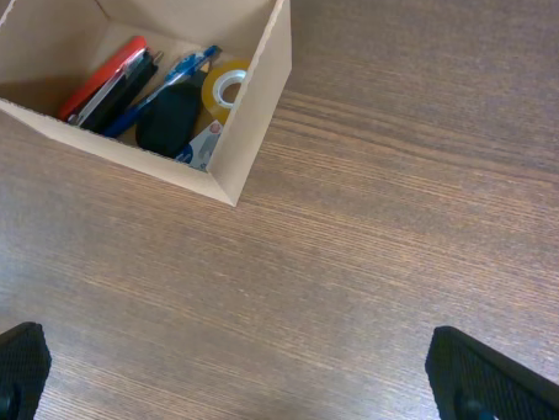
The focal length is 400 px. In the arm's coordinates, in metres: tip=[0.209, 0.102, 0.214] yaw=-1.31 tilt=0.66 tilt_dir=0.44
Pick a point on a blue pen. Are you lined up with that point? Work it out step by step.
Blue pen: at (189, 67)
Spot straight below the gripper: (279, 305)
Offset right in the picture ≈ -0.076 m
Offset up in the picture ≈ 0.204 m
Picture right, in the arm's axes = (cos(yaw), sin(yaw)) = (cos(-1.31), sin(-1.31)) = (0.258, -0.966)
Picture up, in the arm's axes = (-sin(yaw), cos(yaw)) = (0.966, 0.258)
Move = offset right · picture right + offset up · picture up = -0.076 · (0.258, -0.966) + 0.204 · (0.966, 0.258) = (0.177, 0.126) m
Target = tip + move = (0.209, 0.102) + (0.177, 0.126) = (0.386, 0.228) m
Distance to move = √(0.177² + 0.126²) = 0.217 m
Lined up (within 0.02 m)? 0.217 ≥ 0.02, so no
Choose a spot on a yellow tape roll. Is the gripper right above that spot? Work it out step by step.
Yellow tape roll: at (227, 75)
Spot straight below the gripper: (279, 305)
Offset right in the picture ≈ -0.041 m
Offset up in the picture ≈ 0.189 m
Picture right, in the arm's axes = (cos(yaw), sin(yaw)) = (cos(-1.31), sin(-1.31)) = (0.258, -0.966)
Picture up, in the arm's axes = (-sin(yaw), cos(yaw)) = (0.966, 0.258)
Move = offset right · picture right + offset up · picture up = -0.041 · (0.258, -0.966) + 0.189 · (0.966, 0.258) = (0.172, 0.088) m
Target = tip + move = (0.209, 0.102) + (0.172, 0.088) = (0.381, 0.190) m
Distance to move = √(0.172² + 0.088²) = 0.193 m
Lined up (within 0.02 m)? 0.193 ≥ 0.02, so no
